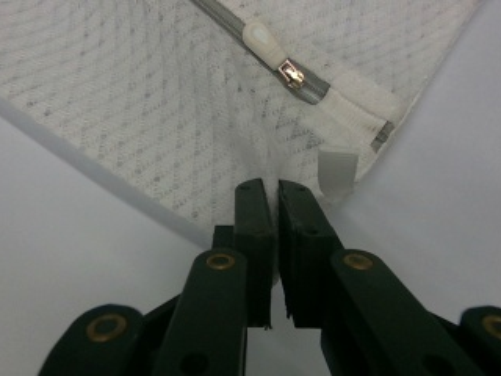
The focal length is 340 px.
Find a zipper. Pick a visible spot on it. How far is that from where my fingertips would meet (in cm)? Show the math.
Where the fingertips would meet: at (267, 207), depth ~ 11.2 cm
Zipper: at (309, 88), depth ~ 12.6 cm
Forward = object depth - fingertip depth = 12.6 - 11.2 = 1.4 cm
Right of the fingertips ~ 1.7 cm
Down from the fingertips ~ -4.3 cm
Total distance = sqrt(forward**2 + right**2 + down**2) = sqrt(1.4**2 + 1.7**2 + (-4.3)**2) = 4.8 cm
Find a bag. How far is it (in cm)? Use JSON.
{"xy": [205, 94], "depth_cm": 12.2}
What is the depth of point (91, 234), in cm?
12.3
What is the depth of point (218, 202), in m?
0.112
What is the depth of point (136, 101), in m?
0.121
